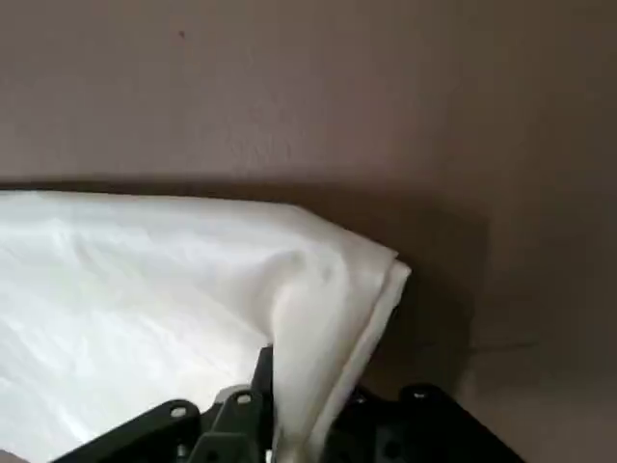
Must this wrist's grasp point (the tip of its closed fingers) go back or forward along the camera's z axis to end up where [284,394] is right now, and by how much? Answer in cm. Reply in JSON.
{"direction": "back", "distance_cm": 4.3}

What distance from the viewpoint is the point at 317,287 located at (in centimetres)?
11.8

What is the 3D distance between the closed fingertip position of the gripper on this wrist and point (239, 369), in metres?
0.02

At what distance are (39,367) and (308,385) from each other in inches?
8.71

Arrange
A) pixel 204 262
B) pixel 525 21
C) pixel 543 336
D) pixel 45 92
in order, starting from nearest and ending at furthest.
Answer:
pixel 525 21, pixel 543 336, pixel 204 262, pixel 45 92

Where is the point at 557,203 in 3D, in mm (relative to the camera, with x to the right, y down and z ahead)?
(68, -8, 102)

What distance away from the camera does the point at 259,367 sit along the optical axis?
127mm

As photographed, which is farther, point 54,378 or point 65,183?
point 54,378

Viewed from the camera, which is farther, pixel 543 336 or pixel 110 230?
pixel 110 230

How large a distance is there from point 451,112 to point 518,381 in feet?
0.30

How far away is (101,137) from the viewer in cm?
15.9

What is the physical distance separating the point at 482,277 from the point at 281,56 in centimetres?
9.4

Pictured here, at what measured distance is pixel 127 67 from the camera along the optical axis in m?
0.14

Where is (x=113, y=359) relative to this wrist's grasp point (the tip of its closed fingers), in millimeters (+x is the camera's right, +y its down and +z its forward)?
(-98, 14, 45)

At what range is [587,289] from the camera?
0.11 meters

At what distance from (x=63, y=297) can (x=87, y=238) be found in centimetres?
5.4

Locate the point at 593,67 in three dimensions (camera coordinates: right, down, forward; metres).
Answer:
(0.068, -0.040, 0.088)

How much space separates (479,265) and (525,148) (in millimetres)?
37

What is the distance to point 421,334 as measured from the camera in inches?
5.28

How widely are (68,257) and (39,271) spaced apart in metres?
0.03

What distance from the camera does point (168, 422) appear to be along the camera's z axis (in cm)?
10.0

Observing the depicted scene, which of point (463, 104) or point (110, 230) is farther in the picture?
point (110, 230)

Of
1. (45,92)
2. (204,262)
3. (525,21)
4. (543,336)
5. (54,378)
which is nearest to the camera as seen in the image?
(525,21)

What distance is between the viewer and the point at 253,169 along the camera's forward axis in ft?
0.45

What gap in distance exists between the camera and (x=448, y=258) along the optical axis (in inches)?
4.70

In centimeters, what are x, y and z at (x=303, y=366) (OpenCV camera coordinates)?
(-0.2, 4.1, 11.6)

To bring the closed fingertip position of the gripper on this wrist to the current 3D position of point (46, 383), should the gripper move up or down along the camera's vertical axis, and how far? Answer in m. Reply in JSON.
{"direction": "down", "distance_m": 0.045}
